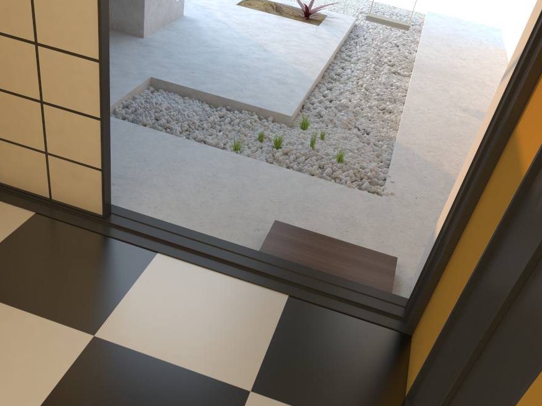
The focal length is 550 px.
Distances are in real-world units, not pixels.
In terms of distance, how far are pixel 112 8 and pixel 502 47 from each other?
196 inches

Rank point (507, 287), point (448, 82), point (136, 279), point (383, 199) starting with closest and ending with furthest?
point (507, 287), point (136, 279), point (383, 199), point (448, 82)

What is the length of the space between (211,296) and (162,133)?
1.80 metres

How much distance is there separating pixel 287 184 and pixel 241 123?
0.86 m

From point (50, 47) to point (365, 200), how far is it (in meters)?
2.10

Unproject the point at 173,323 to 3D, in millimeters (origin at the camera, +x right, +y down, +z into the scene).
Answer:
(-411, 506, 2256)

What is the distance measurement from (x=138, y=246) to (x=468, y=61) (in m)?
5.30

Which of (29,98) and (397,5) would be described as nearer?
(29,98)

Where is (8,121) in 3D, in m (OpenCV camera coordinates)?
(-1.24, -0.38, 2.61)

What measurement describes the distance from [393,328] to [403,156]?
2073mm

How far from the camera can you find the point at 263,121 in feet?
14.3

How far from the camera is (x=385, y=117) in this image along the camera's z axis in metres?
4.91

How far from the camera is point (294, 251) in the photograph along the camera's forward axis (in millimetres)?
2869

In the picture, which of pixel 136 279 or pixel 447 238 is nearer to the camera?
pixel 447 238

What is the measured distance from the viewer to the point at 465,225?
2.11 metres

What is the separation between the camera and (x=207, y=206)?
3255mm

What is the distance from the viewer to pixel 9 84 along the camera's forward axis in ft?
8.21

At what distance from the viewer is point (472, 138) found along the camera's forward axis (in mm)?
4780

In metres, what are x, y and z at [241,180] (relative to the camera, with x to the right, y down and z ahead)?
(-0.19, -0.14, 3.56)

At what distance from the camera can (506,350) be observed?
4.28 feet

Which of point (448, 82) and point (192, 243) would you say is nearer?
point (192, 243)

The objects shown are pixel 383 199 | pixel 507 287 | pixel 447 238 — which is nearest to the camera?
pixel 507 287

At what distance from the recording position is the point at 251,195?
11.3 ft
